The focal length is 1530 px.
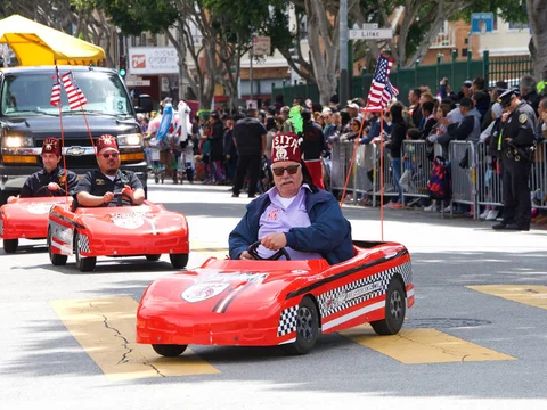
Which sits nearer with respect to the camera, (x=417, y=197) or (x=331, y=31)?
(x=417, y=197)

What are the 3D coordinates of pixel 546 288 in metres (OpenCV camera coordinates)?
(2.50, 0.77, 14.01)

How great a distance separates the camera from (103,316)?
1261 cm

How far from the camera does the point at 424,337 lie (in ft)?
35.6

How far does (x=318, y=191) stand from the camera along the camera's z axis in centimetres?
1098

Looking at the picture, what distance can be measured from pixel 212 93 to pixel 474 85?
129ft

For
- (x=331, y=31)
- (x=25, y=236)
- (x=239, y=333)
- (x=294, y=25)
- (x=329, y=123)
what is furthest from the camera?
(x=294, y=25)

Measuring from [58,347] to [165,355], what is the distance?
1.04 metres

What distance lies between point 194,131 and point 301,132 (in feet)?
57.8

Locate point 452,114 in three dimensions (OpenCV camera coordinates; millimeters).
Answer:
(2935, -1482, 25004)

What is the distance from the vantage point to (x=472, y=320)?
1177 cm

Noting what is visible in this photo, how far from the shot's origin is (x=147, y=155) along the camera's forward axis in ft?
140

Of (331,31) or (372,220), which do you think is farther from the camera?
(331,31)

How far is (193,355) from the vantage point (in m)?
10.3

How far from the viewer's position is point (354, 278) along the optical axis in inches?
418

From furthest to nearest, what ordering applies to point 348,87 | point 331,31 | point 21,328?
1. point 331,31
2. point 348,87
3. point 21,328

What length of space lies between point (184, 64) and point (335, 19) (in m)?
16.0

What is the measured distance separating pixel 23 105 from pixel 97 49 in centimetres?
440

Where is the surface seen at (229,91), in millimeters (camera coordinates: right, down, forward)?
(-1783, -4608, 62122)

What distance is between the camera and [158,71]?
7718cm

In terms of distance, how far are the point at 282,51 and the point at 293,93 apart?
435 centimetres

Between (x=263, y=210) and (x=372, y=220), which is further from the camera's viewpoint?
(x=372, y=220)

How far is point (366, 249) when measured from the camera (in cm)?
1135
